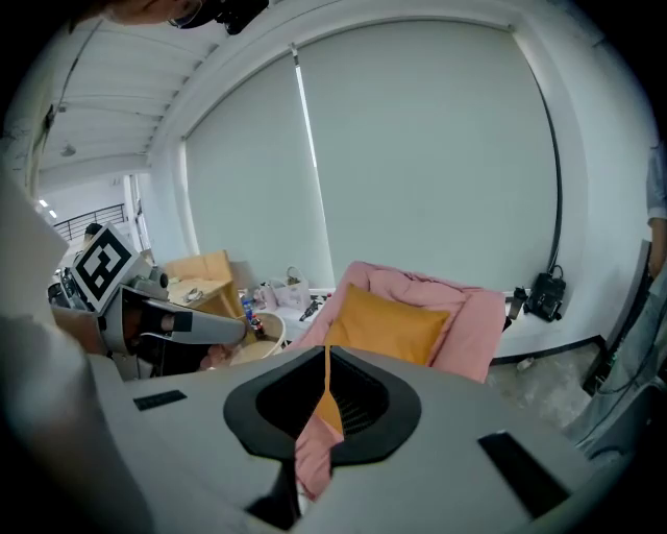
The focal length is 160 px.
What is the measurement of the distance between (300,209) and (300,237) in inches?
8.38

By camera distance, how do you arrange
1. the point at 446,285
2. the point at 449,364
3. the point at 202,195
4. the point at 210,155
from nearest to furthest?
the point at 449,364, the point at 446,285, the point at 210,155, the point at 202,195

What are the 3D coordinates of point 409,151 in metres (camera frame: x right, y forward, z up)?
(0.446, 0.726, 0.658)

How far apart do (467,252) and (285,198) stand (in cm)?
130.7

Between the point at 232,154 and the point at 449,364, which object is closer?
the point at 449,364

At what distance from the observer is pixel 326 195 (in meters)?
0.968

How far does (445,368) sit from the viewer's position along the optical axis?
1.047 ft

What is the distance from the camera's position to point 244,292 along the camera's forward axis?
1370mm

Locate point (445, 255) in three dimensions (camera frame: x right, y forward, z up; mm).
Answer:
(715, 854, 74)

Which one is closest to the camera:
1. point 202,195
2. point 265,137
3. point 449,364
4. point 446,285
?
point 449,364

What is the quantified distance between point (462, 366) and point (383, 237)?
793 millimetres

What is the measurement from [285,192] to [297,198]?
11.8 centimetres

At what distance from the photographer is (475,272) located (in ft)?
2.681

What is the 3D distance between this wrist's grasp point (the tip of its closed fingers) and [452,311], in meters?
0.501

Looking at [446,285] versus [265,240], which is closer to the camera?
[446,285]

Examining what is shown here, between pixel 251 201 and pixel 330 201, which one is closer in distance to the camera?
pixel 330 201

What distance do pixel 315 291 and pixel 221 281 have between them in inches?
34.35

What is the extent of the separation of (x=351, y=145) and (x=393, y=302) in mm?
917

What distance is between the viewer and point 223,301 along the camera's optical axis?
1.238 m

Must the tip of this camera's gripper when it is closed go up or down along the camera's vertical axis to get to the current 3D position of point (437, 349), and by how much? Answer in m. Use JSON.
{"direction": "down", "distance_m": 0.204}

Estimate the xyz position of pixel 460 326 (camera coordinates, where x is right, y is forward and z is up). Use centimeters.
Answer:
(36.9, 35.9, -17.2)

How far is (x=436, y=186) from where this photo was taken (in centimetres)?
74.6

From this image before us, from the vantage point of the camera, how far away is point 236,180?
1.176 m

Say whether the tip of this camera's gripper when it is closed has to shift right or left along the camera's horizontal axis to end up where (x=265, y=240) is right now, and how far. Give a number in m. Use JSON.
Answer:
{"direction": "left", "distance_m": 0.565}

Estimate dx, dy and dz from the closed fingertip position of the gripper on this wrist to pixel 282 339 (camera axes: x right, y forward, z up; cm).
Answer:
(-29.3, 80.1, -40.0)

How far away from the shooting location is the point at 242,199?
1.221 meters

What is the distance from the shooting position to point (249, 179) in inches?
44.61
